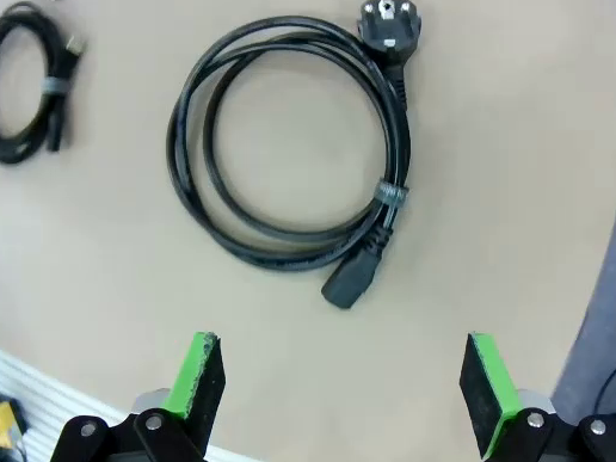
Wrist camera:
The camera sees the smaller coil at (11, 82) at a depth of 31cm.
The distance separating the smaller coil at (11, 82) and the point at (493, 71) is roughly 39cm.
The distance from the point at (552, 285) to the point at (196, 250) is 25cm.
The point at (100, 192) is at a depth of 31cm.
Between the point at (596, 35) and the point at (12, 110), the more distant from the lens is the point at (12, 110).
From the lens, the point at (482, 282) is about 27cm away.
The camera sees the point at (493, 71) at a depth of 24cm.
